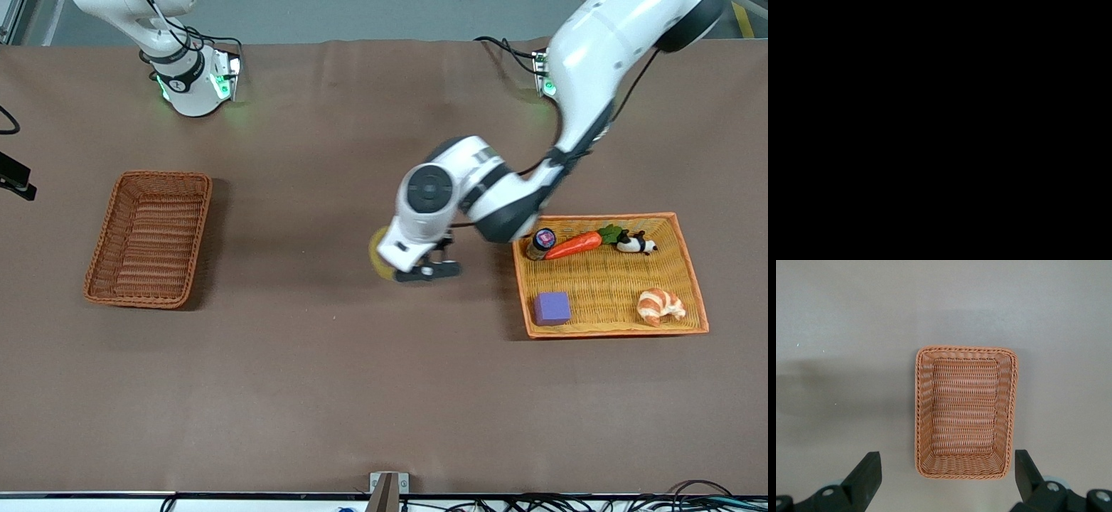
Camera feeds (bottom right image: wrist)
- How wide is the basket near <965, 412> from the gripper's point of view, in centimetres?
- approximately 24.0 cm
- How far back from the lens is the basket near <965, 412>, in centimetres?
- approximately 61.0 cm
